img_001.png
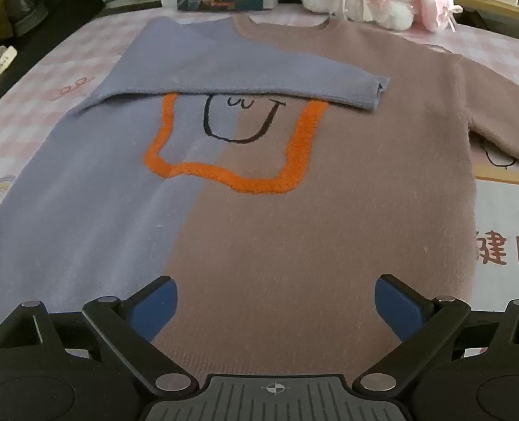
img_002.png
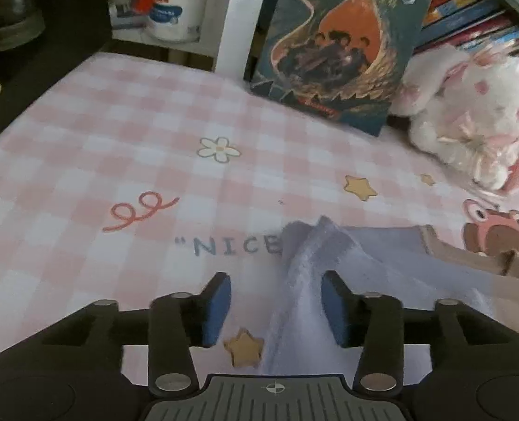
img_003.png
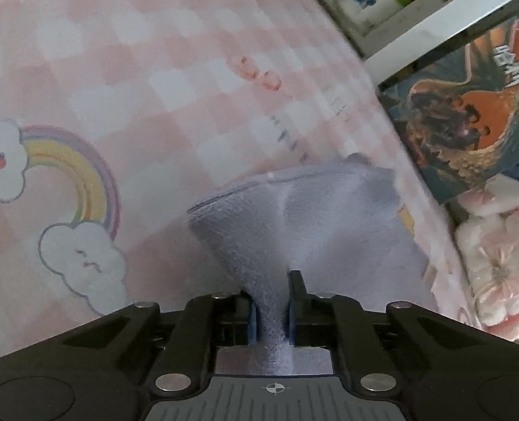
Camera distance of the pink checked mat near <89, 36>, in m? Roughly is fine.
approx. 0.16 m
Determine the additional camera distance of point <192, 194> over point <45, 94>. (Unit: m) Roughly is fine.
approx. 0.04 m
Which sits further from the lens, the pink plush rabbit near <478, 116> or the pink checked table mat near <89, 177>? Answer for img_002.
the pink plush rabbit
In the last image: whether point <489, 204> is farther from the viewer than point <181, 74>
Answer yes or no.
yes
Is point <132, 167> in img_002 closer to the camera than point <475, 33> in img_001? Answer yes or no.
yes
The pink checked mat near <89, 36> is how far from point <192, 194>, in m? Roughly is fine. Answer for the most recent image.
approx. 0.11 m
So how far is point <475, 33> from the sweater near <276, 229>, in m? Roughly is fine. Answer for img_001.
approx. 0.42 m
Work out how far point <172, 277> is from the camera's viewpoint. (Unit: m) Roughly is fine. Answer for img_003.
approx. 0.15 m
